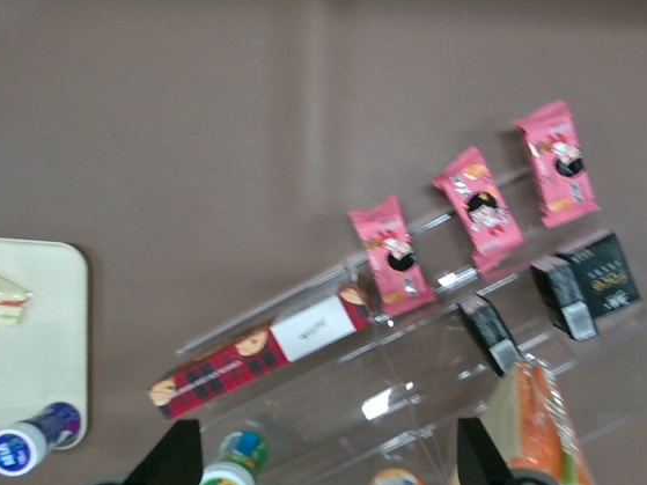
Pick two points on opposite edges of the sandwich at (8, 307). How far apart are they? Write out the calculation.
True size ≈ 5.3 cm
Edge pixels: (8, 281), (8, 323)
Size in the image = 323 − 281 = 42 px
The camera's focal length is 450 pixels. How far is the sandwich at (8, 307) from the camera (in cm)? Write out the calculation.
Depth = focal length × true size ÷ size in the image = 450 × 5.3 ÷ 42 = 56.8 cm
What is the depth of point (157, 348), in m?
0.56
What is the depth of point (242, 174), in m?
0.54
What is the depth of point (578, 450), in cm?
32.6
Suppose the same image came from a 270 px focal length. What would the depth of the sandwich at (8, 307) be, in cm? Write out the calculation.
Depth = focal length × true size ÷ size in the image = 270 × 5.3 ÷ 42 = 34.1 cm
